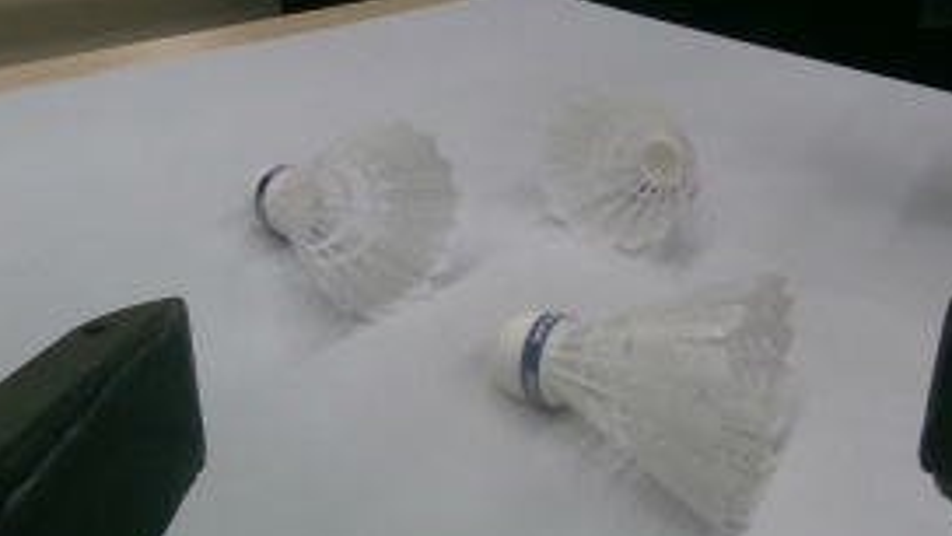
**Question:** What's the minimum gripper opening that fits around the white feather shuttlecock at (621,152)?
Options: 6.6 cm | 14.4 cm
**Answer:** 6.6 cm

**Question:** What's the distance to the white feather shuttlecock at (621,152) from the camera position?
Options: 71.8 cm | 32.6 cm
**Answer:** 32.6 cm

